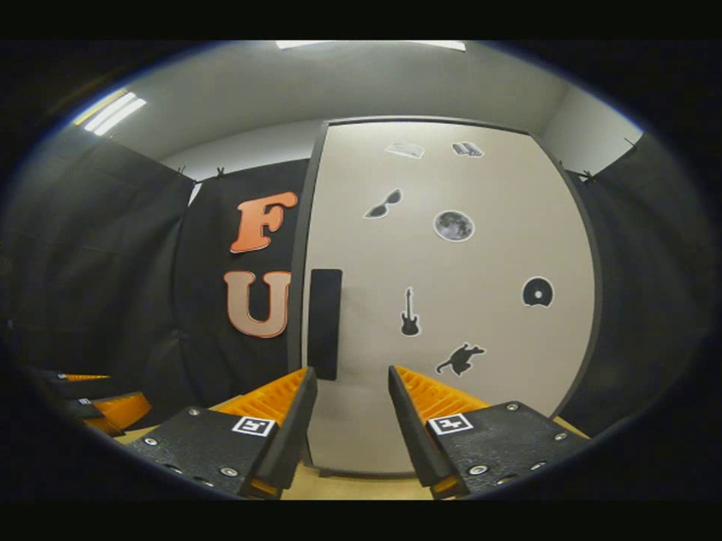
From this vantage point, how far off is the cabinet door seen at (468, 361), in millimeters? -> About 208 mm.
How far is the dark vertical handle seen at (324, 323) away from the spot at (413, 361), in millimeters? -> About 109 mm, straight-line.
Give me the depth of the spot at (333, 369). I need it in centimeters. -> The spot at (333, 369) sits about 23.5 cm away.
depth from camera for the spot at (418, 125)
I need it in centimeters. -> Its depth is about 28.0 cm.
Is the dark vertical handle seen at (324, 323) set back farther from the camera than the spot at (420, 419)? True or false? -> true
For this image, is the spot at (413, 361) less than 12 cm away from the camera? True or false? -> false
